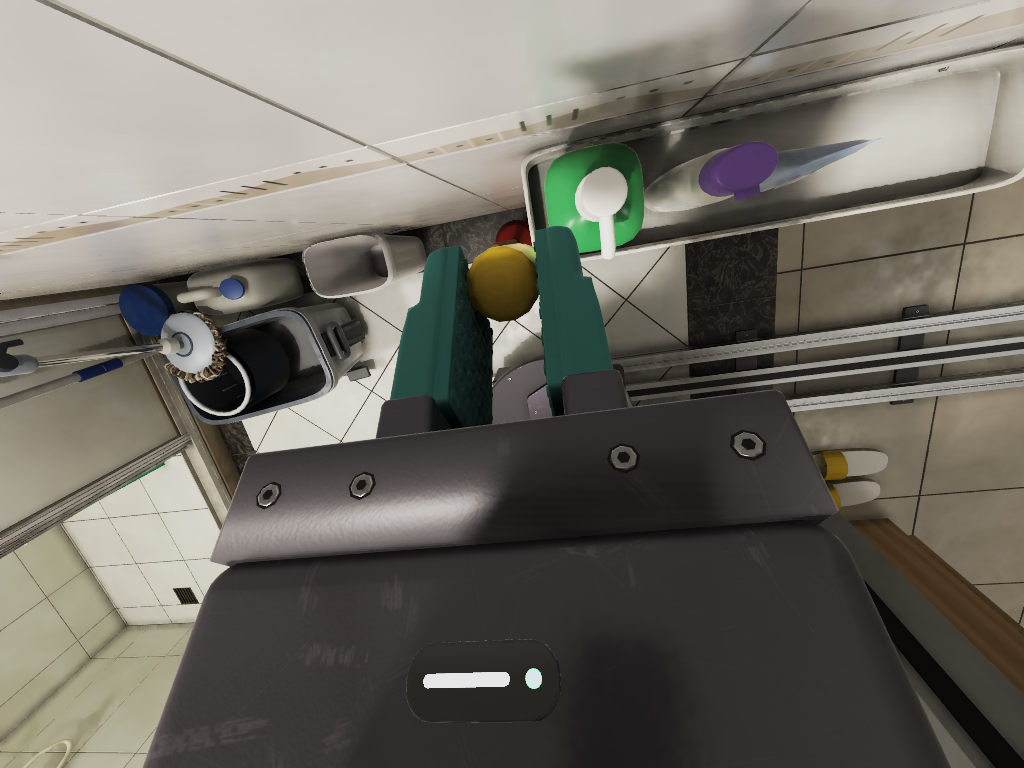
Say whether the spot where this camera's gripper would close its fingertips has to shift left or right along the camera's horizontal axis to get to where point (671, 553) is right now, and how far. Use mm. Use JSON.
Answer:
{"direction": "right", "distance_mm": 21}

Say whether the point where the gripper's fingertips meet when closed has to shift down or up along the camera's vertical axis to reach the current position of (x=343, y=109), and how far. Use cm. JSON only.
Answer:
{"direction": "up", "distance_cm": 11.3}

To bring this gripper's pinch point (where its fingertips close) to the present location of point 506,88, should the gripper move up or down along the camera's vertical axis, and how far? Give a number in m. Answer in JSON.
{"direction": "up", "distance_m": 0.133}

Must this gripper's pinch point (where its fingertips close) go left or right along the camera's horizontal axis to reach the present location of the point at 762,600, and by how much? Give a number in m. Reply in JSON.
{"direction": "right", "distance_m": 0.030}

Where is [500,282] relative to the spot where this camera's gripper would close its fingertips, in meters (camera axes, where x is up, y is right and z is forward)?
(-0.003, -0.003, -0.017)

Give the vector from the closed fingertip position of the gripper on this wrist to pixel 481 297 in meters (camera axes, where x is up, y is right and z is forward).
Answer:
(-0.006, -0.008, -0.015)

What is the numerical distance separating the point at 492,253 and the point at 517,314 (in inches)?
0.68

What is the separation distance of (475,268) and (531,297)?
1.7 cm

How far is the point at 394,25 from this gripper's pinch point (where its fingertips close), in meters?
0.107

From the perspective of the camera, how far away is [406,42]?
0.159m

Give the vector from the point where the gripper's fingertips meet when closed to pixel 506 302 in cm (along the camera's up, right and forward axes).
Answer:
(-0.8, -0.1, -1.6)

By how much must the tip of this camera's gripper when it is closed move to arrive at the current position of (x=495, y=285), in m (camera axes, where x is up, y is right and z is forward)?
(-0.003, -0.004, -0.017)

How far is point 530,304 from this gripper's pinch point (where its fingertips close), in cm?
1.9

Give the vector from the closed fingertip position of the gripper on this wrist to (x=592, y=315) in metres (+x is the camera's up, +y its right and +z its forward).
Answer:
(-0.015, 0.018, -0.039)

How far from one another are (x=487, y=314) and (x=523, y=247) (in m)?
0.030

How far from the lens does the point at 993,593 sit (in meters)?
1.458

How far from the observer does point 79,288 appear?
1.093 meters

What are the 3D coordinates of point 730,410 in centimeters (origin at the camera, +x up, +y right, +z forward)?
(-0.4, 3.4, 6.3)

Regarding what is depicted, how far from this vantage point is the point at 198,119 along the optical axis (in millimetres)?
193

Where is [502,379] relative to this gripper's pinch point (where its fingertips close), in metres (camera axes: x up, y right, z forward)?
(-0.018, -0.025, 0.975)
